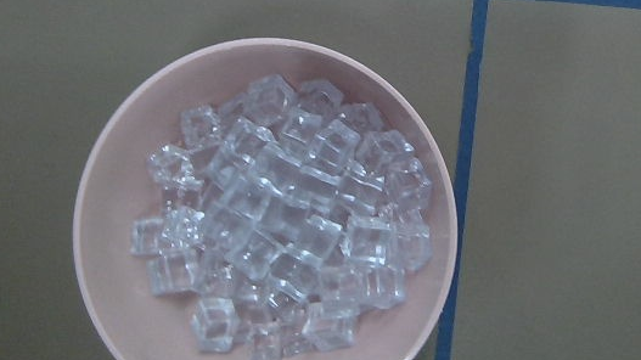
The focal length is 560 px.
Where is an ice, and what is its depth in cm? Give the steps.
Pixel: (215, 321)
Edges: (214, 298), (214, 350)
Span in pixels = 350 - 298 = 52 px
Real span ~ 3.0 cm
Depth = focal length * real span / span in pixels = 560 * 3.0 / 52 = 32.3 cm
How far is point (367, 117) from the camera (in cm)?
34.0
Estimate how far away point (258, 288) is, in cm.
33.4
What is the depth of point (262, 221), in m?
0.329
